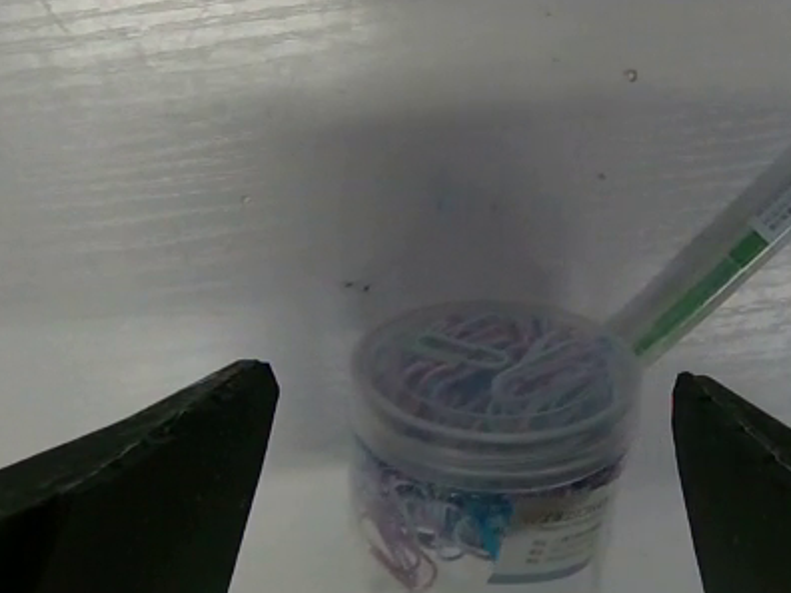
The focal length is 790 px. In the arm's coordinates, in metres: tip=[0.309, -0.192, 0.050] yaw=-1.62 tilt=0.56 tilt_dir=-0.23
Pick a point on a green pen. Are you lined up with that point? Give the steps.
Green pen: at (674, 306)
Where the gripper would land: (461, 348)
Offset right in the image ≈ 0.053 m
Offset up in the image ≈ 0.001 m
Image right, in the arm's axes = (cos(yaw), sin(yaw)) = (cos(-1.62), sin(-1.62)) = (-0.049, -0.999)
Image up, in the arm's axes = (-sin(yaw), cos(yaw)) = (0.999, -0.049)
Move = offset right * image right + offset up * image up = 0.053 * (-0.049, -0.999) + 0.001 * (0.999, -0.049) = (-0.002, -0.053) m
Goal = tip + move = (0.309, -0.192) + (-0.002, -0.053) = (0.307, -0.245) m
Length of the move = sqrt((-0.002)^2 + (-0.053)^2) = 0.053 m
Lined up (within 0.02 m)? 0.053 >= 0.02, so no
